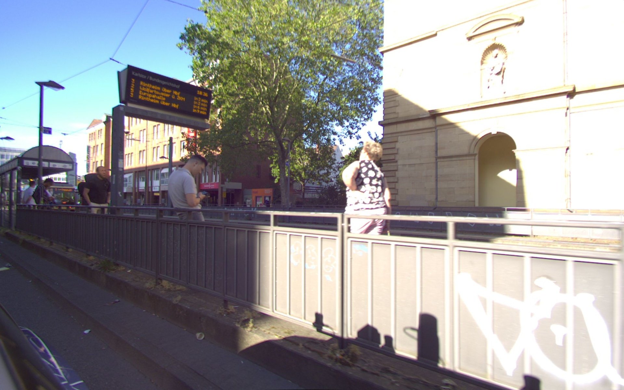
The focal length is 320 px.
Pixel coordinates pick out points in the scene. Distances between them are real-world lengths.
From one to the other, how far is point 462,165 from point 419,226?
623cm

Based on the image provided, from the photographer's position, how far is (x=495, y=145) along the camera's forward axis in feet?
62.8

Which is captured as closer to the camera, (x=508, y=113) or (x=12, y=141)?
(x=508, y=113)

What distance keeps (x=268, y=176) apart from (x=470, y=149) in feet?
99.0

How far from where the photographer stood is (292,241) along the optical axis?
11626mm

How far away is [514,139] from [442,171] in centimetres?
362

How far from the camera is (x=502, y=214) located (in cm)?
162

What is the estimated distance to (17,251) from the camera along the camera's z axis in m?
8.95

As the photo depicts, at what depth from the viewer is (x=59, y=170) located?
1208 cm

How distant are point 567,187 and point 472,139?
4502mm

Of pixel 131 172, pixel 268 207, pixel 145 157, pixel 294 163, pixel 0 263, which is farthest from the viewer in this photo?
pixel 131 172

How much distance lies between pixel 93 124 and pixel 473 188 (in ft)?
266

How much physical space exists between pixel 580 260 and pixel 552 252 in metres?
0.62

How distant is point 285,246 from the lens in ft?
33.2

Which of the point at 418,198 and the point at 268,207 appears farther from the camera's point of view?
the point at 418,198

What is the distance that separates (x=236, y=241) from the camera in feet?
38.7

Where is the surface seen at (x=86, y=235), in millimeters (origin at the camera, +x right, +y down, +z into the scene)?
(-3999, 730, 5885)

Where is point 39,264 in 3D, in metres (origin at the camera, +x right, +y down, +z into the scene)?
(-5.73, 1.47, 6.93)

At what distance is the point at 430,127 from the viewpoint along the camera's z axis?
18.4 m

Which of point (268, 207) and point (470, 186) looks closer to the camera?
point (268, 207)

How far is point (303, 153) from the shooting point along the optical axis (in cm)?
3468

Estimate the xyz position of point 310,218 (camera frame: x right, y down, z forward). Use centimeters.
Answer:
(16, 122, 1659)

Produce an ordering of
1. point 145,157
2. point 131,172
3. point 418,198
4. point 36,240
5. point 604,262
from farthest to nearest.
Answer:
1. point 131,172
2. point 145,157
3. point 418,198
4. point 36,240
5. point 604,262
